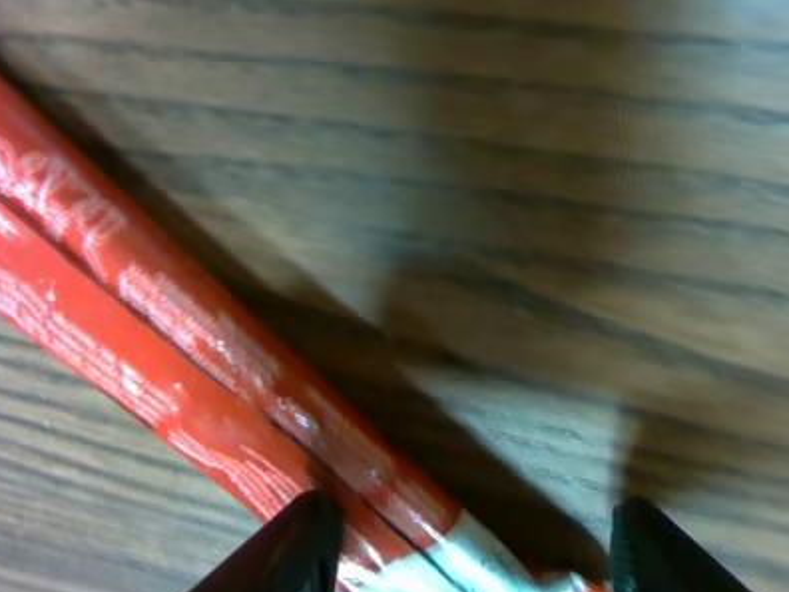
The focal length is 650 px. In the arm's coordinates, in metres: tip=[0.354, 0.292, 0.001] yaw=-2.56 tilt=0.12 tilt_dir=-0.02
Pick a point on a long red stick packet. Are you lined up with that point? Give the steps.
Long red stick packet: pixel (435, 579)
Where the gripper would land: (482, 504)
Error right in the picture ≈ -0.006 m
Error up in the picture ≈ -0.011 m
Picture right, in the arm's axes = (cos(yaw), sin(yaw)) = (cos(-2.56), sin(-2.56)) = (-0.836, -0.549)
Picture up, in the arm's axes = (-sin(yaw), cos(yaw)) = (0.549, -0.836)
Move = error right · picture right + error up · picture up = -0.006 · (-0.836, -0.549) + (-0.011) · (0.549, -0.836) = (-0.001, 0.012) m
Goal = tip + move = (0.354, 0.292) + (-0.001, 0.012) = (0.353, 0.304) m
Length of the move = √((-0.001)² + 0.012²) = 0.012 m
Lined up (within 0.02 m)? 0.012 < 0.02, so yes
